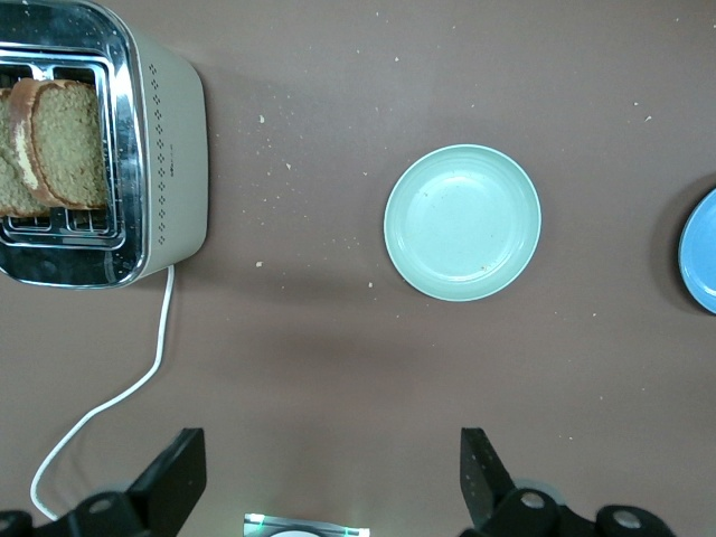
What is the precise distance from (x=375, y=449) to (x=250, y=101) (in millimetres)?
512

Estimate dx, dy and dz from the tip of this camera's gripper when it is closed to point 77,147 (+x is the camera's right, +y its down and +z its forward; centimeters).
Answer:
(-23.6, -17.2, 20.9)

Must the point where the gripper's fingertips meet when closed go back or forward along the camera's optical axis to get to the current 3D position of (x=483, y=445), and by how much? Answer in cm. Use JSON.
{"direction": "back", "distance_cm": 3.0}

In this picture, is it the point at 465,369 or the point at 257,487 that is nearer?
the point at 465,369

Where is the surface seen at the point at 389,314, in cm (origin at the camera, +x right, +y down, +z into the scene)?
(3.9, 5.7, 59.7)

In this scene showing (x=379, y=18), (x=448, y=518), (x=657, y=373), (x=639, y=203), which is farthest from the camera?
(x=448, y=518)

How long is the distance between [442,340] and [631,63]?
1.380ft

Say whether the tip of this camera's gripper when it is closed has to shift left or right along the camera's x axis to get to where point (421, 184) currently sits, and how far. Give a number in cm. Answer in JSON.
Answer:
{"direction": "right", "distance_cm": 8.6}

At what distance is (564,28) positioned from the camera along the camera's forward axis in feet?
1.699

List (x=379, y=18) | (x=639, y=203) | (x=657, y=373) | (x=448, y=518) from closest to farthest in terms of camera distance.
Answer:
1. (x=379, y=18)
2. (x=639, y=203)
3. (x=657, y=373)
4. (x=448, y=518)

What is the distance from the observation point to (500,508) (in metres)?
0.104

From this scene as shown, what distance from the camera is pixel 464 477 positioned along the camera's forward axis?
0.145 m

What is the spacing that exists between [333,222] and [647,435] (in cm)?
55.8

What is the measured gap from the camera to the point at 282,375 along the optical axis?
61.6 cm

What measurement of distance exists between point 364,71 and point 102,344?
0.512m

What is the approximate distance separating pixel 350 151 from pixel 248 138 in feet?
0.424

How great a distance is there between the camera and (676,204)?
0.563 m

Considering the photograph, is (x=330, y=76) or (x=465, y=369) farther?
(x=465, y=369)

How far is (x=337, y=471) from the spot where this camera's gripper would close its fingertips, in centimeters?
54.2

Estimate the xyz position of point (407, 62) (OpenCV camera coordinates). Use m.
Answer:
(0.056, -0.257, 0.526)

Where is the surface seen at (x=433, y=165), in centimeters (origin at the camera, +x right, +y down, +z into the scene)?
(9.0, -13.5, 54.1)

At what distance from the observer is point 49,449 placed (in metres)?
0.643

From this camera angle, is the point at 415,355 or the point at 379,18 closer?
the point at 379,18

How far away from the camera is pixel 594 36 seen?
520 millimetres

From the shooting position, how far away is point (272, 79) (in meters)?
0.530

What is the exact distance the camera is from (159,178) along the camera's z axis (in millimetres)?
410

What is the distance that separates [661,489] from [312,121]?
0.744 m
